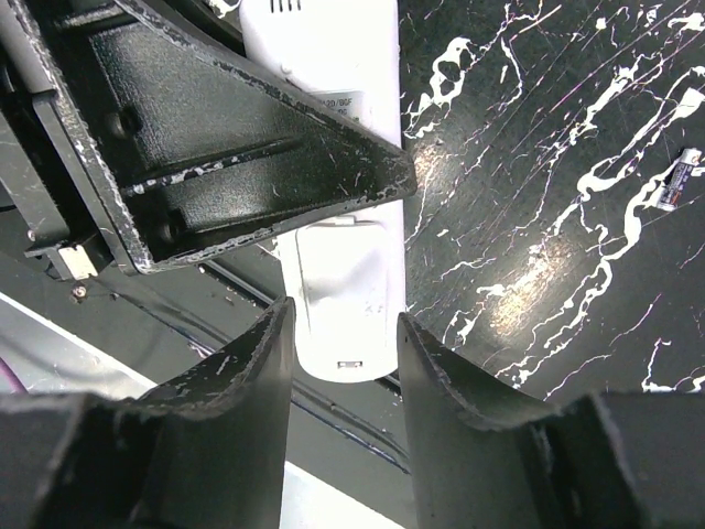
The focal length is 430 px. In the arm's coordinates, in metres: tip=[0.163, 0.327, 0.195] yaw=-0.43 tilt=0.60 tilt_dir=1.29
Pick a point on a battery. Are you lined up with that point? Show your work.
Battery: pixel (689, 160)
Where the gripper would land, going straight down: (353, 318)
Gap right in the picture ≈ 0.207 m
Gap up in the picture ≈ 0.049 m
Picture right, in the arm's axes = (cos(yaw), sin(yaw)) = (cos(-0.43), sin(-0.43)) = (0.909, -0.417)
Picture up, in the arm's axes = (-sin(yaw), cos(yaw)) = (0.417, 0.909)
Move = gap right * picture right + gap up * picture up = 0.207 * (0.909, -0.417) + 0.049 * (0.417, 0.909) = (0.209, -0.042) m
New position = tip + move = (0.163, 0.327) + (0.209, -0.042) = (0.372, 0.285) m
Distance to move = sqrt(0.209^2 + (-0.042)^2) = 0.213 m
Lined up (within 0.02 m)? 0.213 >= 0.02, so no
